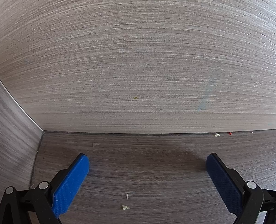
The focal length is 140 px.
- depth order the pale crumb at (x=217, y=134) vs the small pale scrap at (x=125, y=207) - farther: the pale crumb
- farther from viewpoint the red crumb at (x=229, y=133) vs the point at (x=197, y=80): the red crumb at (x=229, y=133)
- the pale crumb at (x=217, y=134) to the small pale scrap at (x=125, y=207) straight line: 91 mm
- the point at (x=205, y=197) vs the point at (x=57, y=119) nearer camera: the point at (x=205, y=197)
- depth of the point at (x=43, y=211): 39 mm
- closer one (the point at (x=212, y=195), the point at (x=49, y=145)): the point at (x=212, y=195)
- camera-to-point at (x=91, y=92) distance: 71 mm
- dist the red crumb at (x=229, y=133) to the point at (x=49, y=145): 161 mm
